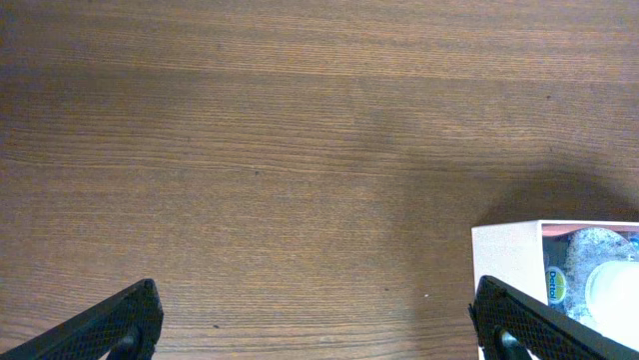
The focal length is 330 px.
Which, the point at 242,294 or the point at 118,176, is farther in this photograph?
the point at 118,176

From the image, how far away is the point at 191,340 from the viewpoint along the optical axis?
11.09 inches

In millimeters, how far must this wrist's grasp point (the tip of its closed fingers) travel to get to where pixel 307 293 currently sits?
208

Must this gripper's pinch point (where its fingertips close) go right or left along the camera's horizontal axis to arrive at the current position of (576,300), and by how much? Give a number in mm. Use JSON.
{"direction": "right", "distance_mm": 157}

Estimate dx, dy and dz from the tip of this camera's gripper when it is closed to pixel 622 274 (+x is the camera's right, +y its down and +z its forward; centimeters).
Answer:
(16.8, 1.8, 8.2)

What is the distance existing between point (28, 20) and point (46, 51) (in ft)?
0.145

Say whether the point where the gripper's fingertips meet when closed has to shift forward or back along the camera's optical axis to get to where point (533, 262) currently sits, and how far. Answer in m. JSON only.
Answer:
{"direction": "forward", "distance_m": 0.122}

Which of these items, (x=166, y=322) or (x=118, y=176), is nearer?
(x=166, y=322)

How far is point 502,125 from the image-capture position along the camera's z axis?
1.077ft

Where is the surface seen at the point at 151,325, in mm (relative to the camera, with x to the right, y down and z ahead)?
(-47, 40, 90)

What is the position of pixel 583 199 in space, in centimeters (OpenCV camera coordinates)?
(25.7, 1.8, 31.3)

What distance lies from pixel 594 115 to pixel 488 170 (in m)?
0.133

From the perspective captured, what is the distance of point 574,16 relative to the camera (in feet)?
1.172

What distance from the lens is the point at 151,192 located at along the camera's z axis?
30.8 centimetres

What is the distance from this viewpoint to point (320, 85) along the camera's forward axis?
0.334 metres

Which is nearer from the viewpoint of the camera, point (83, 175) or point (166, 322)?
point (166, 322)

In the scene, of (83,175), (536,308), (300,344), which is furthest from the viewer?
(83,175)

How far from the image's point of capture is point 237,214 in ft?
1.001

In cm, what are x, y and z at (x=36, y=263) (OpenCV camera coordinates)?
(-25.9, 7.5, 29.3)

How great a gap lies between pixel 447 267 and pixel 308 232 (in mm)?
133

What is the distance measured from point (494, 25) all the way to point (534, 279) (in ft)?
0.912

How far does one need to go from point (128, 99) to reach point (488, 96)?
0.371 meters

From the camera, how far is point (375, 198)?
31.0 cm

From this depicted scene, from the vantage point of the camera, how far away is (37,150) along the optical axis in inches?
12.39

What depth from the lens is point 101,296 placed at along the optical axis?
0.288 metres

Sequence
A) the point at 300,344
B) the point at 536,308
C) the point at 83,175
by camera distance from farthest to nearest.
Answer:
the point at 83,175, the point at 300,344, the point at 536,308

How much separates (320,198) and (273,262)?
2.90 inches
